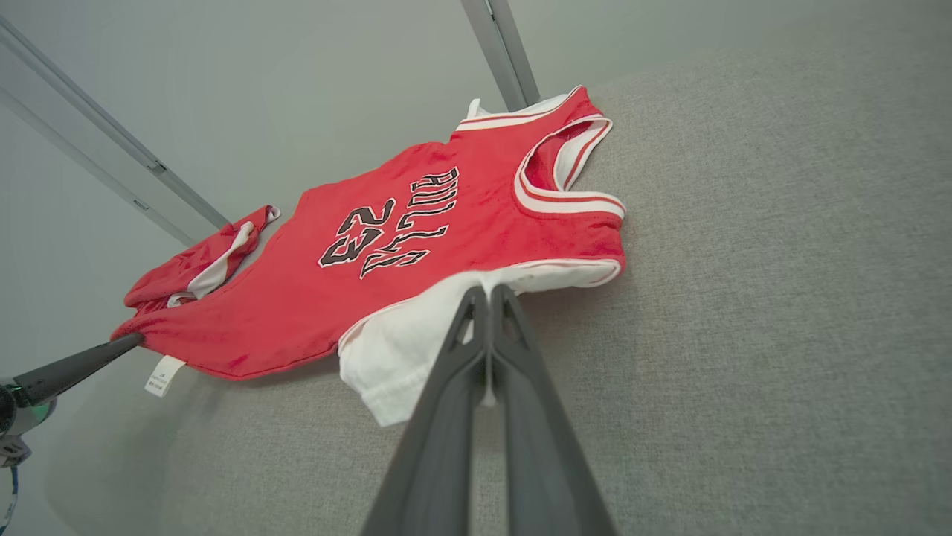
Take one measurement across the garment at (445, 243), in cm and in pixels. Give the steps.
Physical size ≈ 34.3 cm
Edges: (249, 377), (603, 137)
Size in pixels = √((603 − 249)² + (377 − 137)²) = 428 px
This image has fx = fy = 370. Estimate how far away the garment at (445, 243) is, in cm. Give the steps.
Depth = focal length × physical size / size in pixels = 370 × 34.3 / 428 = 29.7 cm
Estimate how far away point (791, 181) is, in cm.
19.9
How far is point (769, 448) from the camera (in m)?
0.137
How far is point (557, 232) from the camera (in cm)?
22.7
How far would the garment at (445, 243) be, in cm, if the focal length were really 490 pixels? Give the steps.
Depth = focal length × physical size / size in pixels = 490 × 34.3 / 428 = 39.3 cm
